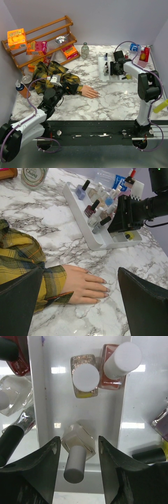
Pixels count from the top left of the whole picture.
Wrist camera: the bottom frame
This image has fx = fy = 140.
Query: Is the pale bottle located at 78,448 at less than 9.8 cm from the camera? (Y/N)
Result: N.
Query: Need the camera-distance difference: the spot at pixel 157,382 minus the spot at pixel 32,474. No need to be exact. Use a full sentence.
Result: Depth-wise, the spot at pixel 157,382 exceeds the spot at pixel 32,474 by 7 cm.
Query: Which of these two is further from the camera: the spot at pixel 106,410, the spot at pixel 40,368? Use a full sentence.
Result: Between the spot at pixel 106,410 and the spot at pixel 40,368, the object deeper in the scene is the spot at pixel 106,410.
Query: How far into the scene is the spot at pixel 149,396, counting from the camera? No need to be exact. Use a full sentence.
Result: Measured from the camera, the spot at pixel 149,396 is 15 cm away.
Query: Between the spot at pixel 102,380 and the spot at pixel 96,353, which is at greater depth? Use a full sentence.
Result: Of the two, the spot at pixel 102,380 and the spot at pixel 96,353, the farther is the spot at pixel 96,353.
